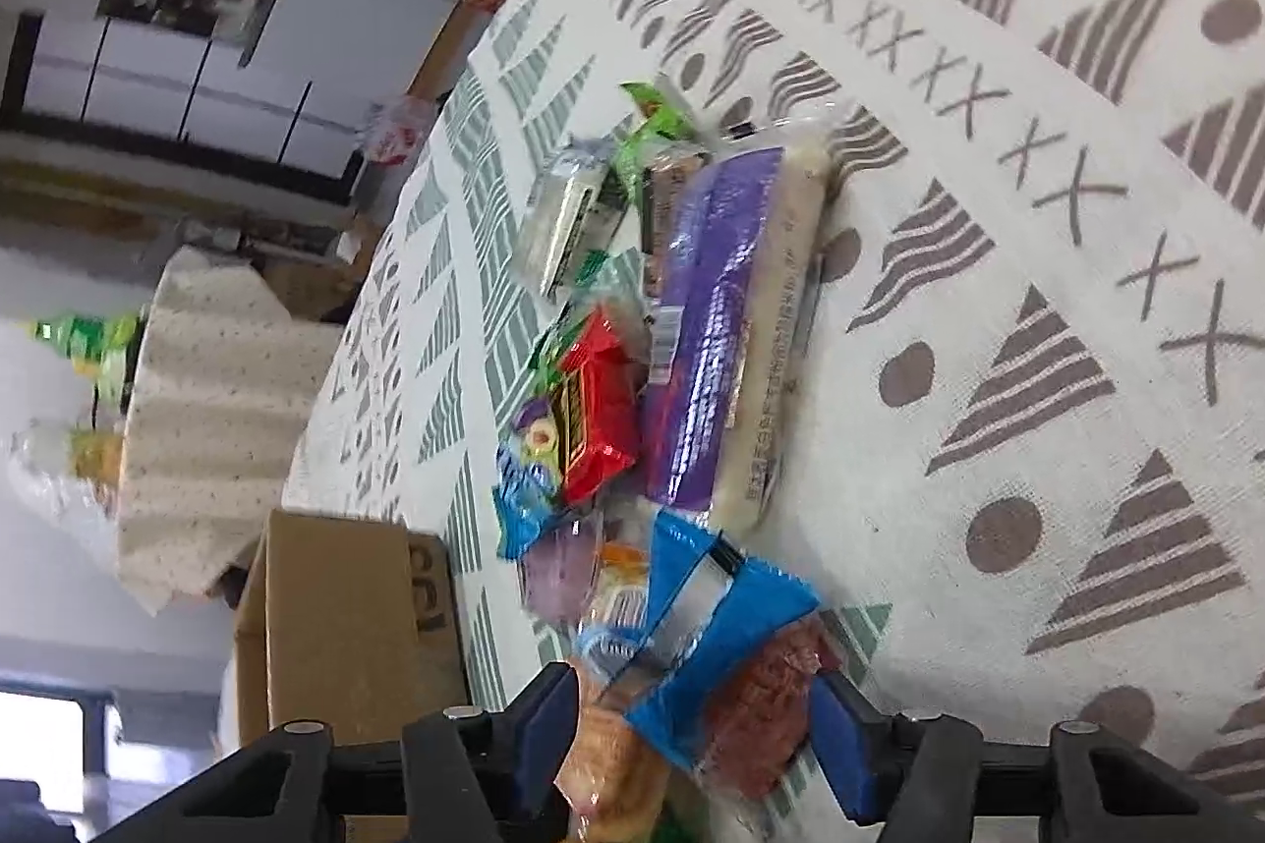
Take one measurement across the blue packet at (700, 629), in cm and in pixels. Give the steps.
Physical span ~ 5.1 cm
Endpoints: (644, 735), (741, 555)
Span in pixels = sqrt((741 - 644)**2 + (735 - 555)**2) = 204 px
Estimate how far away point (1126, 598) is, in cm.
12.0
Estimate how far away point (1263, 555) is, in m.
0.10
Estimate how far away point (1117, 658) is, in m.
0.12
